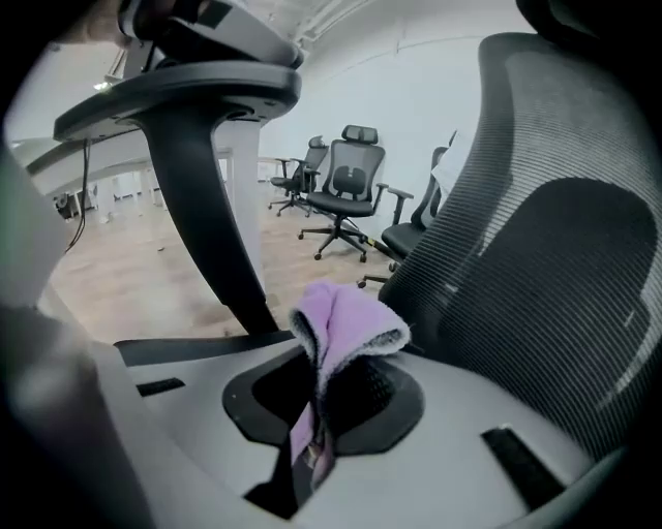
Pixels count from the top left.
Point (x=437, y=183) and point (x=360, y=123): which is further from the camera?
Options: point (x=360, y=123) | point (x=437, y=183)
point (x=360, y=123)

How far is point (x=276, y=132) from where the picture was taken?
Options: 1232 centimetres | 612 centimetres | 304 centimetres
304 centimetres

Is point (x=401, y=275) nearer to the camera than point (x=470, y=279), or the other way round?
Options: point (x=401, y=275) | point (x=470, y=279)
point (x=470, y=279)

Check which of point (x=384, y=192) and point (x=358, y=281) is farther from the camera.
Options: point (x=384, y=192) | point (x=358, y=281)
point (x=384, y=192)

